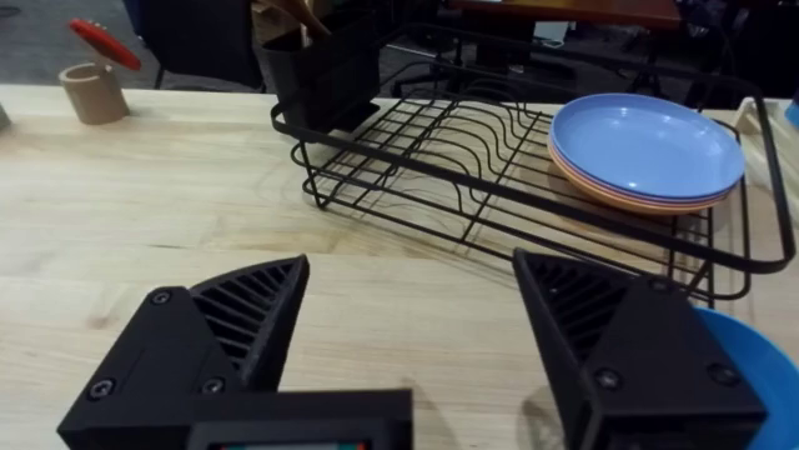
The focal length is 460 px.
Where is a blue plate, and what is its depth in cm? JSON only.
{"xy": [637, 141], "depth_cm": 48.1}
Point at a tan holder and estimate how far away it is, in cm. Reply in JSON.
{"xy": [90, 83], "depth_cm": 55.1}
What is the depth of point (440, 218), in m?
0.440
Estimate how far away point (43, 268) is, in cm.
39.0
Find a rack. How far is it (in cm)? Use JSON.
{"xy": [462, 176], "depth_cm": 33.0}
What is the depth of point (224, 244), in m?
0.414
